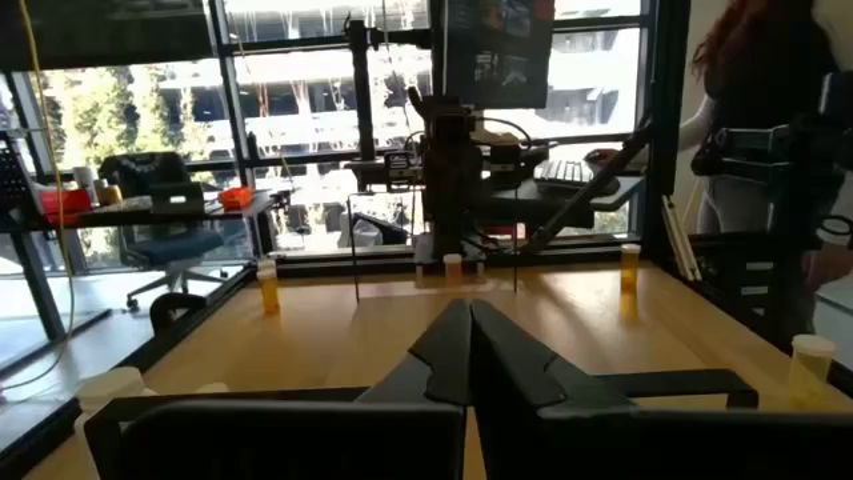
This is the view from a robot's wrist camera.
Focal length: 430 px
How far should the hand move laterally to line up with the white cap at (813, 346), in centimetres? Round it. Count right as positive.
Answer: +32
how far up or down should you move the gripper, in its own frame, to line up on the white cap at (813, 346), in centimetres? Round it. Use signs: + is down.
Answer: +15
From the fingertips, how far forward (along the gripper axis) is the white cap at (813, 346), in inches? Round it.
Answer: 9
